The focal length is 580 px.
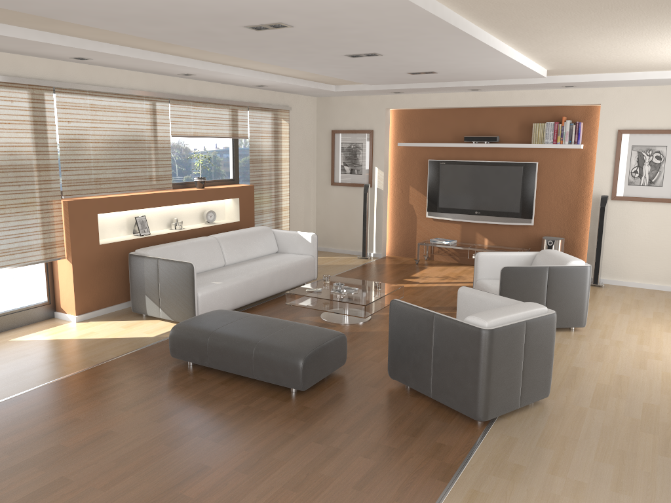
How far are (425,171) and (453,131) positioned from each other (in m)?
0.72

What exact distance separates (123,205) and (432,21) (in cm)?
395

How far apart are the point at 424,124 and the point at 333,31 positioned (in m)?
5.13

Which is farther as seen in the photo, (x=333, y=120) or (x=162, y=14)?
(x=333, y=120)

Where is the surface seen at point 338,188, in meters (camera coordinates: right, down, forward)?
(0.05, -1.02, 9.45)

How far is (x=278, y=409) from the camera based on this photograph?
3925 millimetres

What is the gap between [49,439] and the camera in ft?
11.5

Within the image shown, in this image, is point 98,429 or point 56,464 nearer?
point 56,464

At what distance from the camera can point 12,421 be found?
3.72m

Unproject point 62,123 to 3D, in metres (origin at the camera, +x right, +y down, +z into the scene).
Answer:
(-2.59, -1.22, 5.52)

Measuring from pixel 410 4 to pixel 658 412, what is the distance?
10.3 ft

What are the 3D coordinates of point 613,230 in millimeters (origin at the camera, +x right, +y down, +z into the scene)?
(3594, -276, 7525)

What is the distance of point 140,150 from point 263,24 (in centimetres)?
317

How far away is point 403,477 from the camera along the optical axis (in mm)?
3144

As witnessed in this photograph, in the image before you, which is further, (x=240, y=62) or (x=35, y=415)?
(x=240, y=62)

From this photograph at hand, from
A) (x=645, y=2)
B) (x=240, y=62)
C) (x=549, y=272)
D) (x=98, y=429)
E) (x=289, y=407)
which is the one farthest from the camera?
(x=240, y=62)

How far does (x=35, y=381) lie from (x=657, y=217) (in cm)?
704

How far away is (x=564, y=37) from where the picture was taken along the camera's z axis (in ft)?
14.6

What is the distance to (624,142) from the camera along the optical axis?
7.30 m

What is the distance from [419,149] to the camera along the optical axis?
8.92 metres

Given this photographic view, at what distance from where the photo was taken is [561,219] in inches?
317

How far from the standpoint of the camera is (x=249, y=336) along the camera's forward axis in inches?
171

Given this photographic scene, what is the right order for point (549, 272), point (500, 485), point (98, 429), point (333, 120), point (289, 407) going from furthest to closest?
point (333, 120), point (549, 272), point (289, 407), point (98, 429), point (500, 485)
